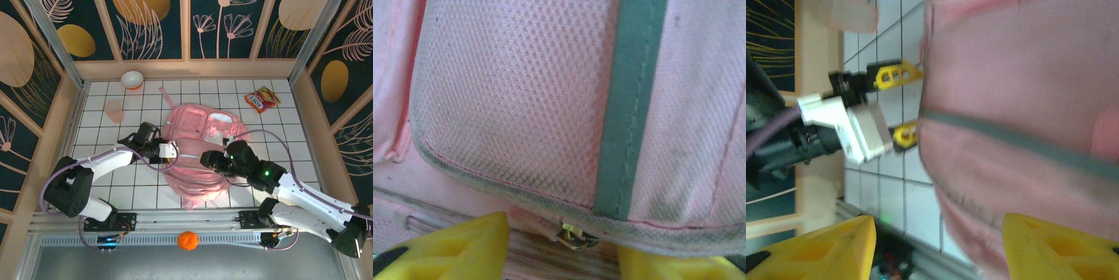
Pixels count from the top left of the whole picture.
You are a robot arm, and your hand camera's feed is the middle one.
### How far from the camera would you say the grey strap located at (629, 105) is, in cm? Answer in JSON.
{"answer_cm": 6}

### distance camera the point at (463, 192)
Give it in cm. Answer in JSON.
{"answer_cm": 11}

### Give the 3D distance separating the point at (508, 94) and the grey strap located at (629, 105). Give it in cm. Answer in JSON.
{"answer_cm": 4}

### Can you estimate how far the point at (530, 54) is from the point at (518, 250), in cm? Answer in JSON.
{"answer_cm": 9}

